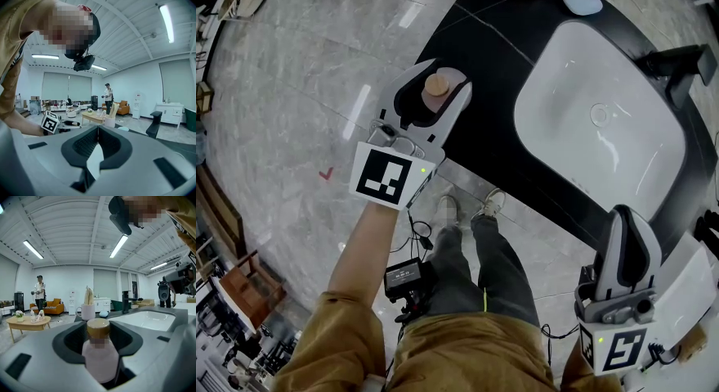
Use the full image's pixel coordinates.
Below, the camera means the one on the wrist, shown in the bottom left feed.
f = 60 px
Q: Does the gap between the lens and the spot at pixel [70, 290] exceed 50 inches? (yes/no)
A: yes
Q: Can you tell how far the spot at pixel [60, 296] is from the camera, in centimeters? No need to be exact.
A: approx. 268 centimeters
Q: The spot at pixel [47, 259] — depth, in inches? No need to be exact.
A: approx. 84 inches
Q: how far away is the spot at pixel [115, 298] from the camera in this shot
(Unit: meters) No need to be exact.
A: approx. 3.46 meters
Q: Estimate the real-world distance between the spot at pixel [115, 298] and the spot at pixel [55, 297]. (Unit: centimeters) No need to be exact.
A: approx. 341 centimeters
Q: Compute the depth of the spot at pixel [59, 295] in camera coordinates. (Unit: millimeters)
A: approx. 2678 millimeters
